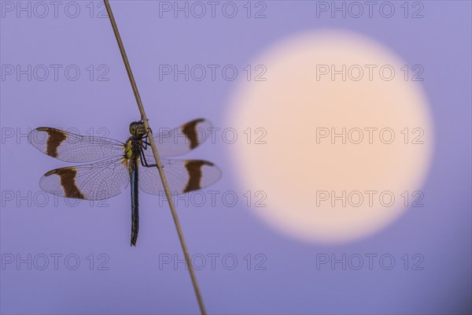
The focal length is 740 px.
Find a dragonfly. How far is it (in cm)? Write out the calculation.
Position in the image: (124, 164)
Endpoints: (36, 148), (215, 165)
Apparent span = √((215 − 36)² + (165 − 148)²) = 180 px
Physical span ≈ 4.6 cm
Depth = focal length × physical span ÷ apparent span = 740 × 4.6 ÷ 180 = 18.9 cm
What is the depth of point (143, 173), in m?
0.19
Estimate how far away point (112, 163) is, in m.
0.20
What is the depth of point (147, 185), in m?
0.19
